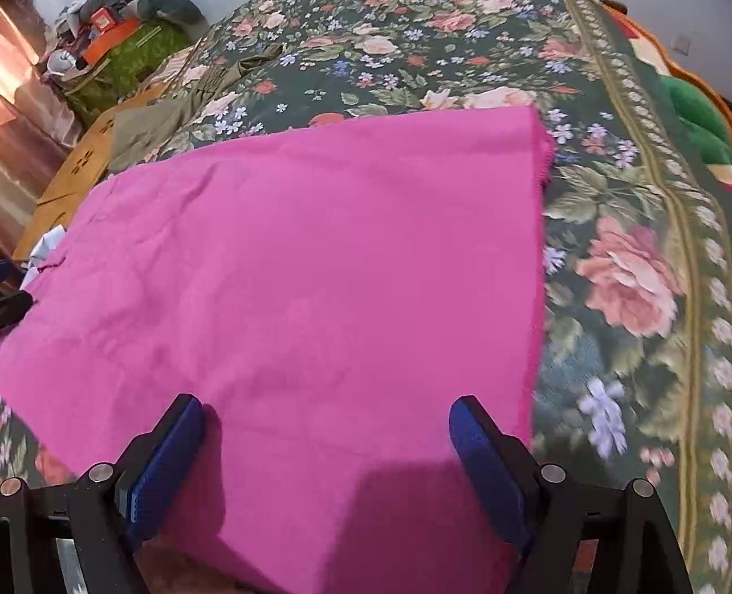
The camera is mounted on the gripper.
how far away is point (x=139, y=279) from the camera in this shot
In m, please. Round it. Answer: 0.15 m.
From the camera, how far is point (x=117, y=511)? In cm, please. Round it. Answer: 5 cm.
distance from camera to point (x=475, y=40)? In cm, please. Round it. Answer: 29 cm.
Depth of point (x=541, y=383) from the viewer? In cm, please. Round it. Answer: 12 cm.
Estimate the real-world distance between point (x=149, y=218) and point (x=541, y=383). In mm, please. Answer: 225 mm.
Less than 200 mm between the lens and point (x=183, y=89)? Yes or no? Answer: No.
